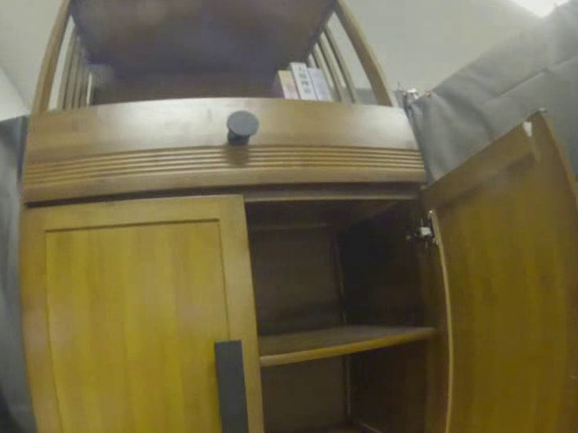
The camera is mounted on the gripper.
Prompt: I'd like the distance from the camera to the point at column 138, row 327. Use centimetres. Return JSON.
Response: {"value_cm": 26.0}

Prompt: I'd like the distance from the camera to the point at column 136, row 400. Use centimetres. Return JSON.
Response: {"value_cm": 24.3}

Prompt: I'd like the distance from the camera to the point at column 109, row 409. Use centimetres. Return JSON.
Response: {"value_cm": 23.3}

